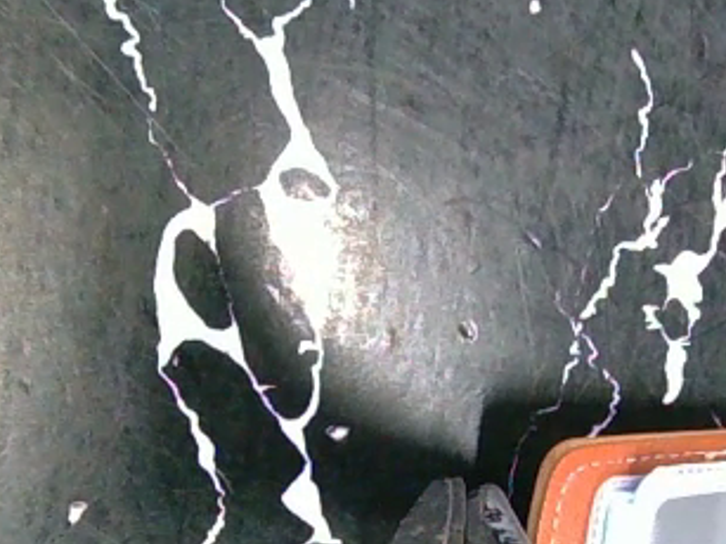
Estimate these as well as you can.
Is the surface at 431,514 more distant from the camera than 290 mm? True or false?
False
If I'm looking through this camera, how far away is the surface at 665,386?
About 155 mm
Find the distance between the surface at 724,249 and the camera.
About 154 mm
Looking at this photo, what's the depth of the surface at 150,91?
About 130 mm
